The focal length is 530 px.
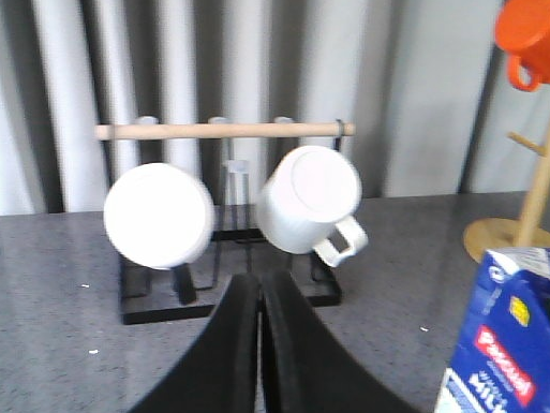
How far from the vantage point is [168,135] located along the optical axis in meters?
0.479

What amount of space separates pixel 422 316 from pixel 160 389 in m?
0.514

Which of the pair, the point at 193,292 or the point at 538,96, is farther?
the point at 538,96

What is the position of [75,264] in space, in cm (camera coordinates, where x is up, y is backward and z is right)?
(-6.2, -57.4, -21.4)

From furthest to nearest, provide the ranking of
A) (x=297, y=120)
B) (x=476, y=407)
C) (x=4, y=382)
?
(x=297, y=120) > (x=4, y=382) > (x=476, y=407)

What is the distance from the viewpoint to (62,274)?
0.559 m

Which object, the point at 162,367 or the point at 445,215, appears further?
the point at 445,215

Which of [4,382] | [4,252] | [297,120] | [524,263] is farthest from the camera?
[297,120]

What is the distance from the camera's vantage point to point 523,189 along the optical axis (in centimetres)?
78.9

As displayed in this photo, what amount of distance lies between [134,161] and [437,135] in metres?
0.401

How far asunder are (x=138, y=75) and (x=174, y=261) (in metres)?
0.272

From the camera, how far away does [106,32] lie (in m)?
0.548

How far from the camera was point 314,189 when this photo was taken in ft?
1.510

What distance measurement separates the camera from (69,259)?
0.582 m

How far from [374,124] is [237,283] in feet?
2.141

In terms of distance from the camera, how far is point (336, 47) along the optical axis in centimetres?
62.0

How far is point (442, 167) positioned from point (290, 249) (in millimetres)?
326

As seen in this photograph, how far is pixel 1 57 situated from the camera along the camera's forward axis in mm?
548

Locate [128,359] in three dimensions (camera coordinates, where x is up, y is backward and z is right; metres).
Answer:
(-0.132, -0.470, -0.128)

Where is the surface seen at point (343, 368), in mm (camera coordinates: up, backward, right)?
(-23, -76, 10)

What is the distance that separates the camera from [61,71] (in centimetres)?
56.0

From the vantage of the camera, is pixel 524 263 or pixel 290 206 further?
pixel 290 206

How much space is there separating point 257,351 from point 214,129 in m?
0.413
